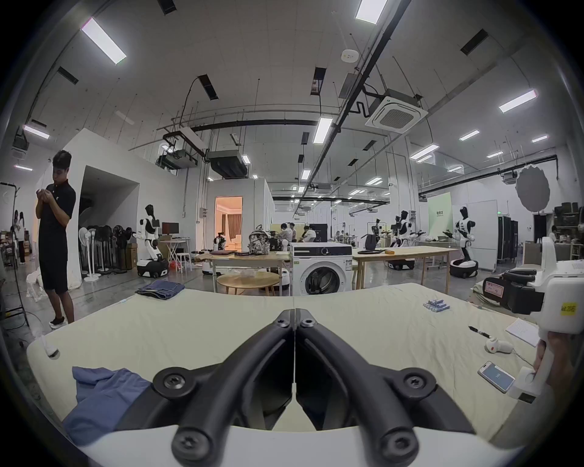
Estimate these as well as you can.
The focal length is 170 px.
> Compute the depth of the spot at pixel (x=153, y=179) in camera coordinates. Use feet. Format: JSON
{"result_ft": 13.3}
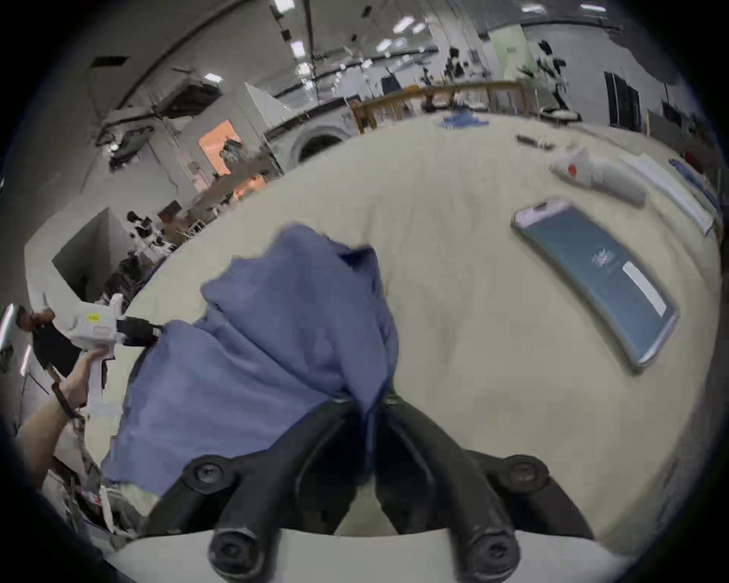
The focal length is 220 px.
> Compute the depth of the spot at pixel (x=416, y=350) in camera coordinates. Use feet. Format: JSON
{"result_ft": 0.4}
